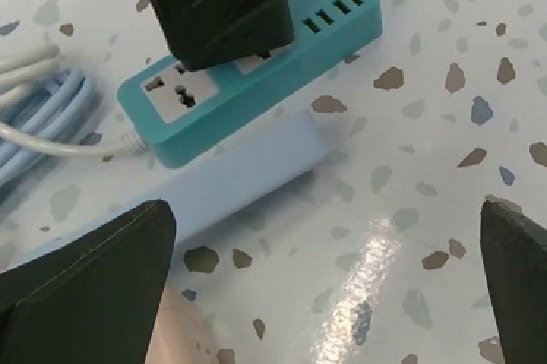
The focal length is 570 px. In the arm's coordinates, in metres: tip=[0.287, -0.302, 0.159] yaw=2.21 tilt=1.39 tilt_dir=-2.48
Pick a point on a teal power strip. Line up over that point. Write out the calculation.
Teal power strip: pixel (182, 113)
Where the gripper would land: (366, 327)
Offset right in the image: about -0.095 m
Offset up in the image: about 0.105 m
Image right, in the arm's axes = (cos(yaw), sin(yaw)) = (cos(2.21), sin(2.21)) = (-0.597, 0.803)
Image up, in the arm's axes = (-sin(yaw), cos(yaw)) = (-0.803, -0.597)
Move = offset right * image right + offset up * image up = -0.095 * (-0.597, 0.803) + 0.105 * (-0.803, -0.597) = (-0.028, -0.139) m
New position = tip + move = (0.287, -0.302) + (-0.028, -0.139) = (0.259, -0.441) m
Distance to move = sqrt((-0.028)^2 + (-0.139)^2) = 0.142 m
Lined up already (within 0.02 m)? 0.142 >= 0.02, so no
